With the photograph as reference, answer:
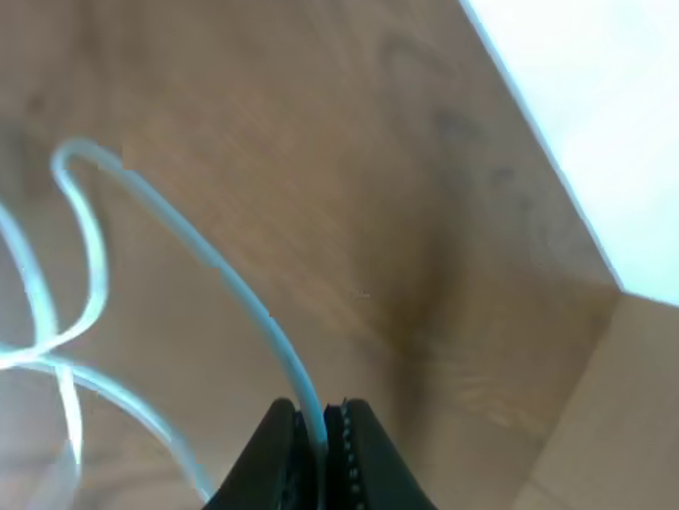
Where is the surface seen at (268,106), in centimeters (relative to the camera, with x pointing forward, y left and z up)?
(39.9, 5.8, 12.0)

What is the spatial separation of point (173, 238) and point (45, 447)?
181 millimetres

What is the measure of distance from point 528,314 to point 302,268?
46.0cm

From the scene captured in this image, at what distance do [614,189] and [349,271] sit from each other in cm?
40.5

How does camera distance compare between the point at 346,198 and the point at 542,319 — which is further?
the point at 542,319

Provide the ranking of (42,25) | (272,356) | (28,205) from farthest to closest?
1. (272,356)
2. (28,205)
3. (42,25)

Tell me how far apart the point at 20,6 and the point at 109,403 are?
0.918ft

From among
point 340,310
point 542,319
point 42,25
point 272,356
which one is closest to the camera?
point 42,25

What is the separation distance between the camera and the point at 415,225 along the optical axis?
554 millimetres

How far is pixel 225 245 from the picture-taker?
1.343 feet

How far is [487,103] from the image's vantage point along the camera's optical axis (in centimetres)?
57.5

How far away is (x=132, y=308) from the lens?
0.373m

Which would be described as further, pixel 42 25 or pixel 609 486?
pixel 609 486

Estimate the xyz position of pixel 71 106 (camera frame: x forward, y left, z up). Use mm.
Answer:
(309, 172, 95)

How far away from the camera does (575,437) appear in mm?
941

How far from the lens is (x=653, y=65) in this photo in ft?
1.489

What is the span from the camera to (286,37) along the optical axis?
39.3cm

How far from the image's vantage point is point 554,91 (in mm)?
555

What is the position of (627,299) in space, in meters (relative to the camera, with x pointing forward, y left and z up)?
(0.995, -0.566, -0.087)

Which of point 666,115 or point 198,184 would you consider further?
point 666,115

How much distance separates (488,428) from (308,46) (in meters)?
0.654

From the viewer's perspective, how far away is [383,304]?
1.825 feet

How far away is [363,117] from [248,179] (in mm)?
132
